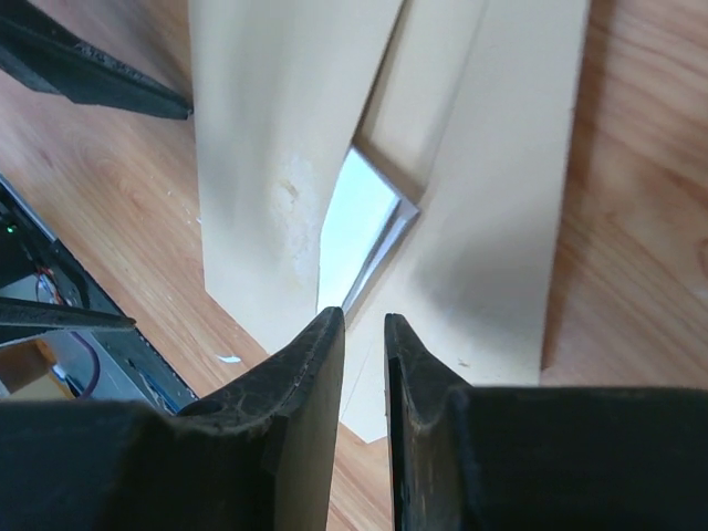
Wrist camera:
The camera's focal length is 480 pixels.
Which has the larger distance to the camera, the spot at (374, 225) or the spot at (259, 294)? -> The spot at (259, 294).
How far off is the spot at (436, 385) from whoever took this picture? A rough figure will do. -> About 9cm.
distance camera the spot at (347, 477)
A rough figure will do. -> About 28cm.
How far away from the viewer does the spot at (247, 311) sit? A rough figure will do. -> About 26cm.
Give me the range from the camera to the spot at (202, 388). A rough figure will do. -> About 38cm.
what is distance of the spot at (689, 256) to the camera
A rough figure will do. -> About 10cm.
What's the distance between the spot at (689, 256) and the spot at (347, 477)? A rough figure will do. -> About 24cm.
